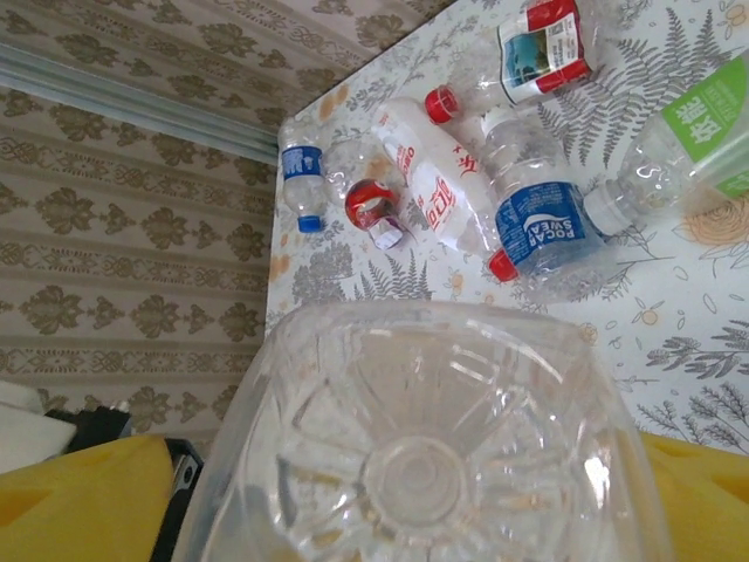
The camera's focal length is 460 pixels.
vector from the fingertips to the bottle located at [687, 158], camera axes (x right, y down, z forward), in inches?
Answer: 6.6, -4.0, 6.0
